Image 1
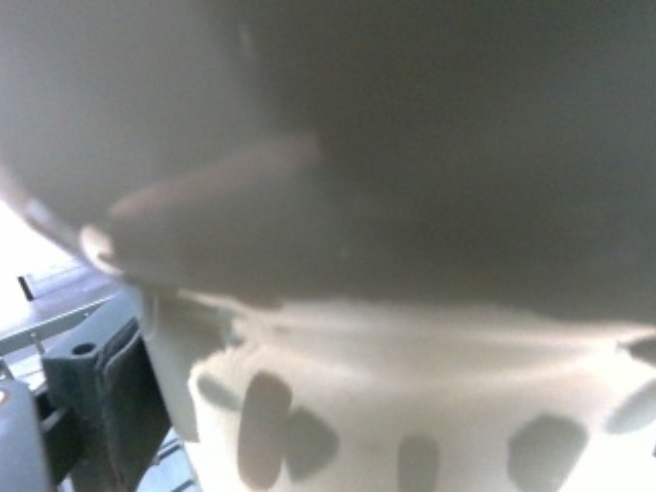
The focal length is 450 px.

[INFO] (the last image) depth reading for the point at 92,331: 7.3 centimetres
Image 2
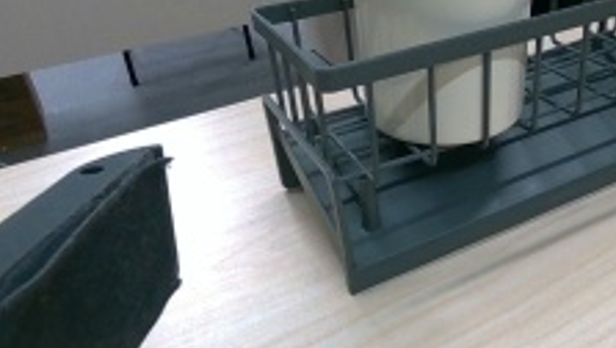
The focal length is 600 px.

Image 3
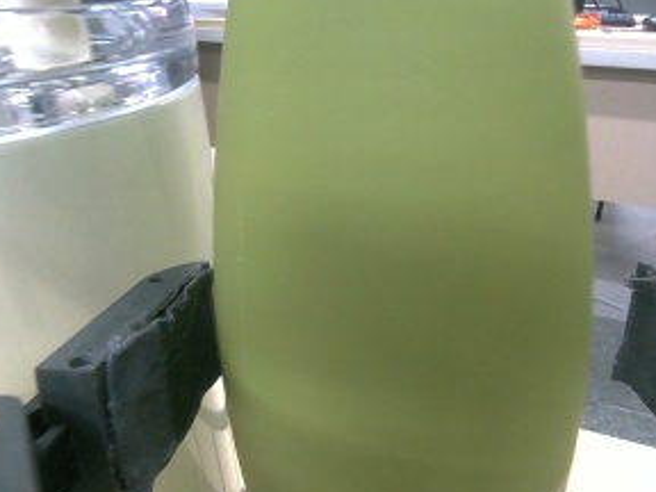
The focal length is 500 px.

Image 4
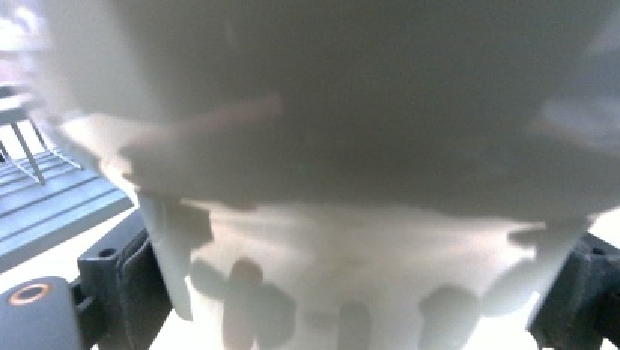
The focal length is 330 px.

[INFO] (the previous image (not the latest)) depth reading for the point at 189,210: 11.8 centimetres
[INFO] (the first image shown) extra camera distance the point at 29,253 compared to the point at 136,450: 126.9 centimetres
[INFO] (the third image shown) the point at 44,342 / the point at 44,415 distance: 3.5 centimetres
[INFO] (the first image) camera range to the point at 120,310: 7.8 centimetres
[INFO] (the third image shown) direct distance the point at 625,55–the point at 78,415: 132.5 centimetres
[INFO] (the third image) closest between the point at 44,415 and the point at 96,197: the point at 44,415
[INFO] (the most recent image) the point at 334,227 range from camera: 5.4 centimetres
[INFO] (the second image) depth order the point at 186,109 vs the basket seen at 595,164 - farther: the point at 186,109
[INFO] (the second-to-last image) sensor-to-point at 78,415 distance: 6.6 centimetres
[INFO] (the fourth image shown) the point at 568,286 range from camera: 6.7 centimetres
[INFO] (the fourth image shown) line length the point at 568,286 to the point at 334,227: 5.3 centimetres
